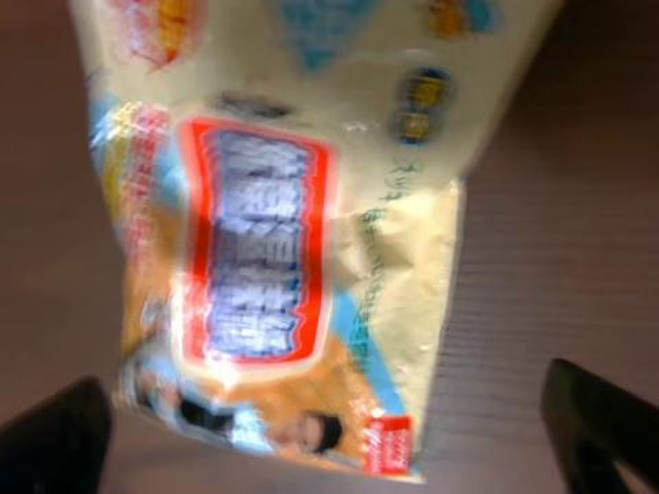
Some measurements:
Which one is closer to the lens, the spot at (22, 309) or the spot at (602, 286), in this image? the spot at (602, 286)
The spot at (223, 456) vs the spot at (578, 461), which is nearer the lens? the spot at (578, 461)
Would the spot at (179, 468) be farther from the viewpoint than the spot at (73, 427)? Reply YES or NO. YES
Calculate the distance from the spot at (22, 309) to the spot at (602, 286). 243 mm
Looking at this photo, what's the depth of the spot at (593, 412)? 80 mm
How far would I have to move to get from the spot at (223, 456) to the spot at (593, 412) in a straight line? 182 mm
